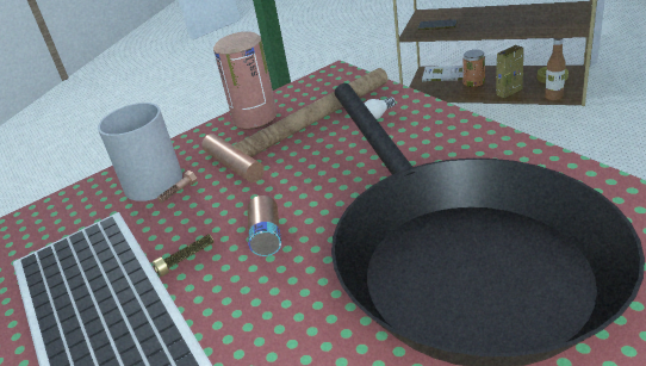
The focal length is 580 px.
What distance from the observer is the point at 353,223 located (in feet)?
1.840

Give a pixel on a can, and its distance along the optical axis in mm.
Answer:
[246,79], 763 mm

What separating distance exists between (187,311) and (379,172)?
27.4 cm

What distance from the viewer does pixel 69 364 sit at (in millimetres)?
489

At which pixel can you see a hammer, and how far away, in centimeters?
[281, 130], 75.7 centimeters

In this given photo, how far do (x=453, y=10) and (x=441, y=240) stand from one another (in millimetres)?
2088

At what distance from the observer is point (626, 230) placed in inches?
19.54

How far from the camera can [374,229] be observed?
1.898 feet

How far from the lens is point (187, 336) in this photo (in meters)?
0.500

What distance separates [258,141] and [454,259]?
0.998 feet

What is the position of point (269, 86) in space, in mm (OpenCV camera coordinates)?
(-74, -134, 797)

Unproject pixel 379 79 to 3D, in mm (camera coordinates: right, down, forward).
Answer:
(79, -147, 836)

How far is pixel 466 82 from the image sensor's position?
2456 mm

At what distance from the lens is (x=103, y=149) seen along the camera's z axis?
254.8 cm

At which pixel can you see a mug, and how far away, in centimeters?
(141, 150), 66.7 centimeters

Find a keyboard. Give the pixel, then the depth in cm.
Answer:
(123, 355), 48.7 cm

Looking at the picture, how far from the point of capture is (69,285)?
0.570 meters

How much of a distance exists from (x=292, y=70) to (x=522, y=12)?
1085mm
